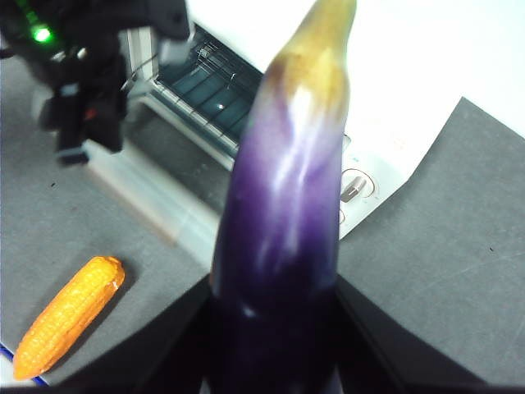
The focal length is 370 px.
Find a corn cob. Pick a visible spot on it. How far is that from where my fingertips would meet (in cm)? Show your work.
Where the fingertips would meet: at (271, 284), depth ~ 12.3 cm
Corn cob: at (77, 304), depth ~ 37.3 cm
Ahead = object depth - fingertip depth = 37.3 - 12.3 = 25.0 cm
Right of the fingertips ~ -19.3 cm
Down from the fingertips ~ 7.9 cm
Total distance = sqrt(ahead**2 + right**2 + down**2) = sqrt(25.0**2 + (-19.3)**2 + 7.9**2) = 32.6 cm
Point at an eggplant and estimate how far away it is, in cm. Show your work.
Location: (274, 267)
Edges: (228, 194), (339, 198)
Apparent span = sqrt((339 - 228)**2 + (198 - 194)**2) = 111 px
Physical span ~ 2.7 cm
Depth = focal length * physical span / apparent span = 370 * 2.7 / 111 = 9.0 cm
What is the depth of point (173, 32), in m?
0.271
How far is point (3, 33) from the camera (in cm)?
23.7
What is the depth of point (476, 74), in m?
0.687
